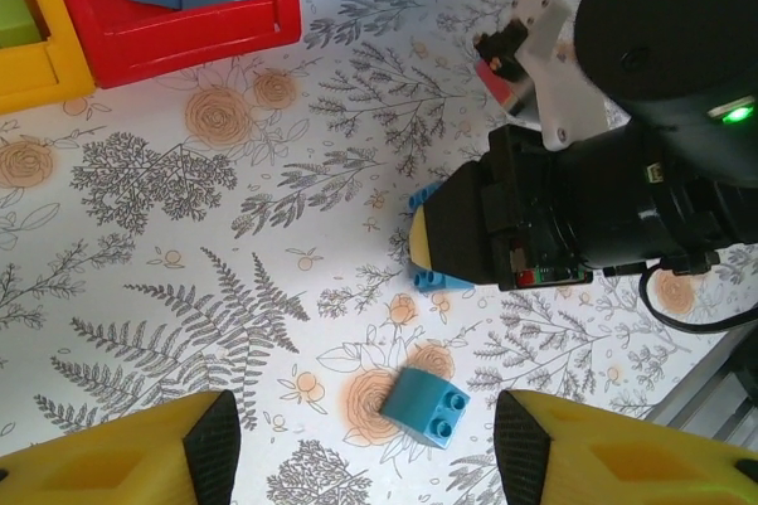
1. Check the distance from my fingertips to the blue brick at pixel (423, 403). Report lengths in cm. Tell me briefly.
18.3 centimetres.
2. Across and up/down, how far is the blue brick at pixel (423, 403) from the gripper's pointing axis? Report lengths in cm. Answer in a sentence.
Aligning the claw with the blue brick at pixel (423, 403) in the end effector's frame takes 3.2 centimetres right and 12.6 centimetres down.
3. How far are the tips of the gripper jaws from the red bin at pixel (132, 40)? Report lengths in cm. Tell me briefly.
Around 23.5 centimetres to the red bin at pixel (132, 40).
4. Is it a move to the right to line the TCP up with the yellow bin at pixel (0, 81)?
no
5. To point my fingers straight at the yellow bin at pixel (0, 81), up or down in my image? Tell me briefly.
Should be up.
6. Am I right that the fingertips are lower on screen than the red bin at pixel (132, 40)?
Yes.
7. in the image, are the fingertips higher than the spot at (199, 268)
No.
